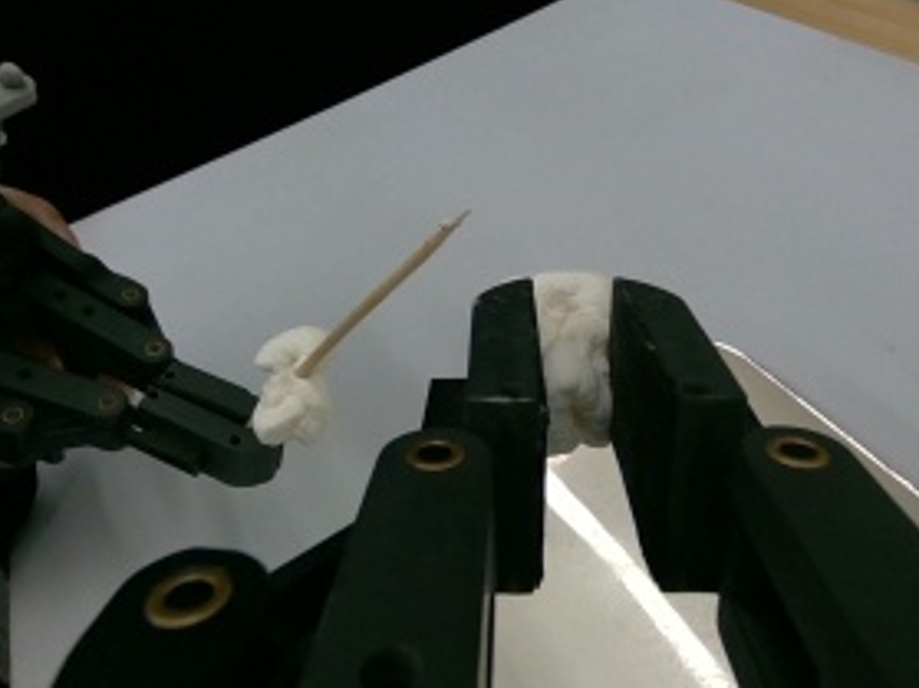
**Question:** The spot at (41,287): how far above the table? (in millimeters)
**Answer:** 112 mm

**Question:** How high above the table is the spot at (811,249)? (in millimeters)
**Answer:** 0 mm

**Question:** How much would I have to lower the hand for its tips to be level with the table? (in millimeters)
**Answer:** 142 mm

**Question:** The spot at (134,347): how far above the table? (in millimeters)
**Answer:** 95 mm

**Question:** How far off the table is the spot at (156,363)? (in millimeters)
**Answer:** 91 mm

